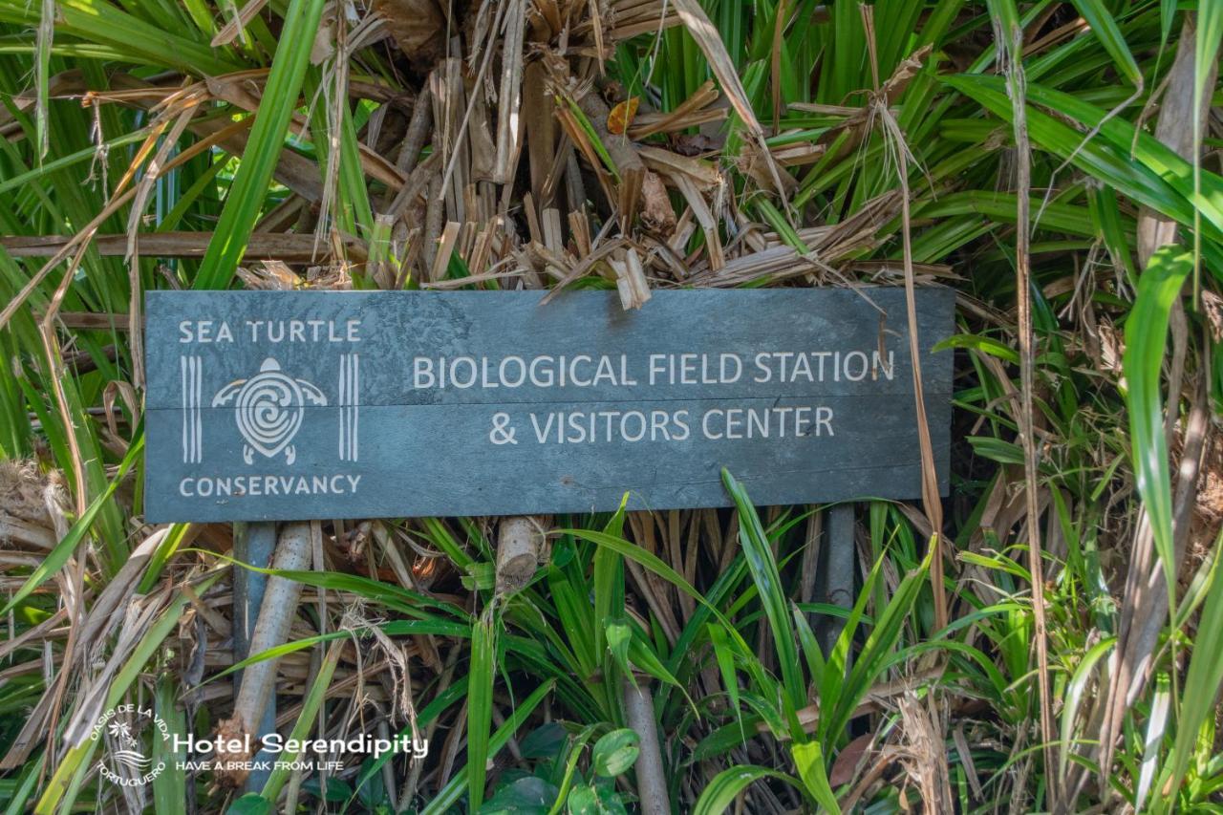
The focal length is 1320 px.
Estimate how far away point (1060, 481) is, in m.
2.08
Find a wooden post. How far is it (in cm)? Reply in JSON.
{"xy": [248, 613], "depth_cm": 197.8}
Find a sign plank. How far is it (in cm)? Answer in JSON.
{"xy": [531, 397], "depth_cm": 197.4}
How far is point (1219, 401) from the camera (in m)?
1.88
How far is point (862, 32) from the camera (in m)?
2.10
